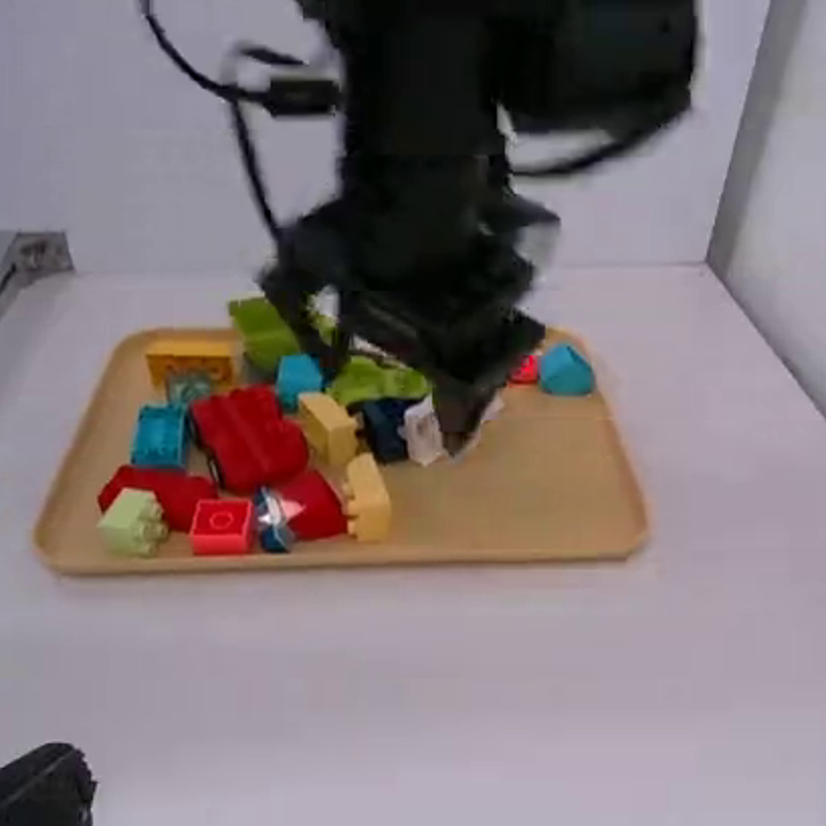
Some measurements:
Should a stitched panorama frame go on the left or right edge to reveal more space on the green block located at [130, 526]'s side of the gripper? left
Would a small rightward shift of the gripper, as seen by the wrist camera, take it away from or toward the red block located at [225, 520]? away from
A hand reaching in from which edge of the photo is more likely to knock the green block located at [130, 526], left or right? left
